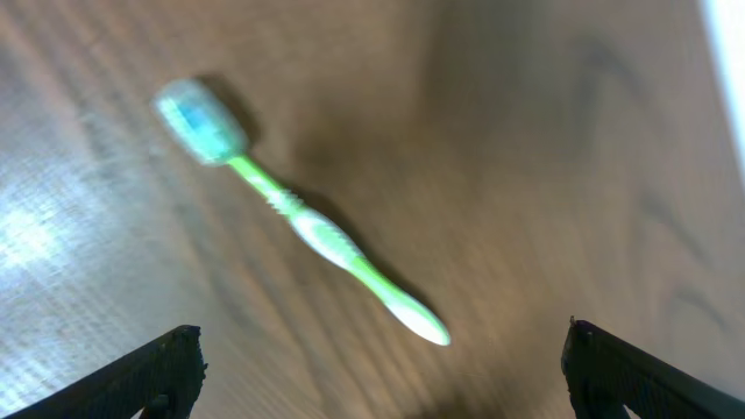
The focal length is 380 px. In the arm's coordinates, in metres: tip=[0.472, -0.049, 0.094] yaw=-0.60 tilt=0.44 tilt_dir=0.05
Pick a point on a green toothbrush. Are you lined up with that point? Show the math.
Green toothbrush: at (205, 128)
Going straight down, the gripper lands at: (302, 241)
Gap right in the image ≈ -0.040 m
Gap up in the image ≈ 0.054 m
Image right, in the arm's axes = (cos(yaw), sin(yaw)) = (cos(-0.60), sin(-0.60)) = (0.825, -0.565)
Image up, in the arm's axes = (-sin(yaw), cos(yaw)) = (0.565, 0.825)
Move = gap right × image right + gap up × image up = -0.040 × (0.825, -0.565) + 0.054 × (0.565, 0.825) = (-0.002, 0.067) m
Goal = tip + move = (0.472, -0.049) + (-0.002, 0.067) = (0.470, 0.018) m
Length of the move = √((-0.002)² + 0.067²) = 0.067 m
Lined up (within 0.02 m)? 0.067 ≥ 0.02, so no
